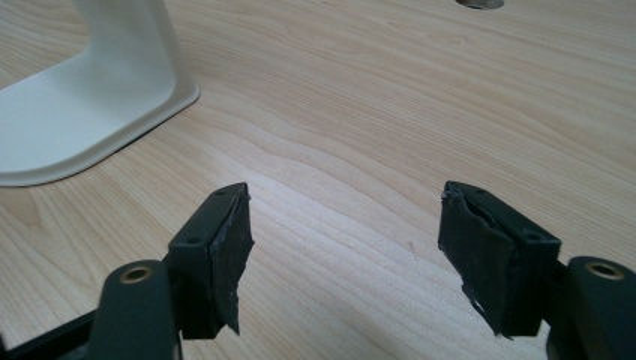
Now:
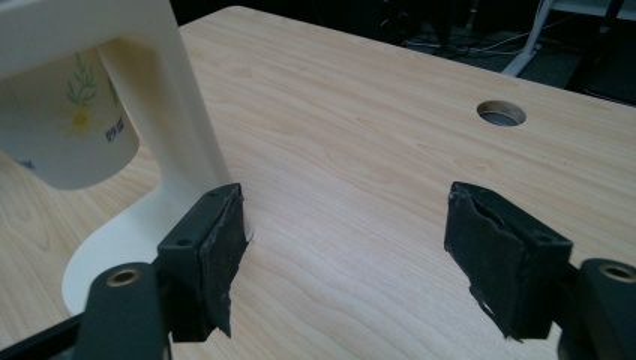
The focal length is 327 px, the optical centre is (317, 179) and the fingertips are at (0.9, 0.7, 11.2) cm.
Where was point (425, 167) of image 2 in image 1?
[395, 40]
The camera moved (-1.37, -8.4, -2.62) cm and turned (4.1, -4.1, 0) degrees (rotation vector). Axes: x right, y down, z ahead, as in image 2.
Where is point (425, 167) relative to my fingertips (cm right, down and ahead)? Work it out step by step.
In image 1: (395, 40)
Lens distortion: small
Corrected for the turn = (395, 40) rotated by (-4.1, 4.1, 0) degrees = (418, 64)
Disparity in y = 64 - 167 = -103 px
Pixels from centre = 64 - 179 = -115 px
Depth = (focal length * move down - pixels from centre * move ahead) / disparity = (327 * (-8.4) - (-115) * (-2.62)) / (-103) = (-2746.8 - 301.3) / (-103) = -3048.1 / (-103) = 29.6 cm
Right of the camera = (x - centre x) * depth / focal length = (425 - 317) * 29.6 / 327 = 9.8 cm
Down from the camera = (y - centre y) * depth / focal length = (167 - 179) * 29.6 / 327 = -1.1 cm
Offset = (right, down, depth) - fingertips = (9.8, -1.1, 29.6) - (0.9, 0.7, 11.2) = (8.9, -1.8, 18.4) cm
Would the fingertips close on that exact spot? no
